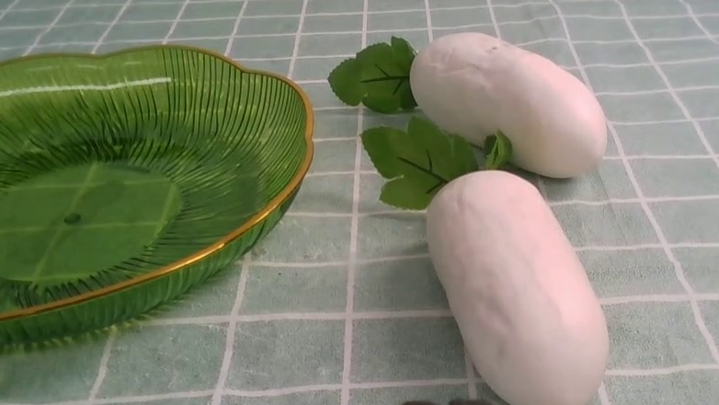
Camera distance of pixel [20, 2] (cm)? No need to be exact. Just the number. 73
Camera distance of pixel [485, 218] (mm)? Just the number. 322
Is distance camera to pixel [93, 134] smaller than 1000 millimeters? yes
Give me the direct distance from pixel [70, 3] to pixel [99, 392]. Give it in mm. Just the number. 477
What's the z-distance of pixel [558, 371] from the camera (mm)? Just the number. 277
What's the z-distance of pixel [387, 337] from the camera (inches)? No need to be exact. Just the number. 13
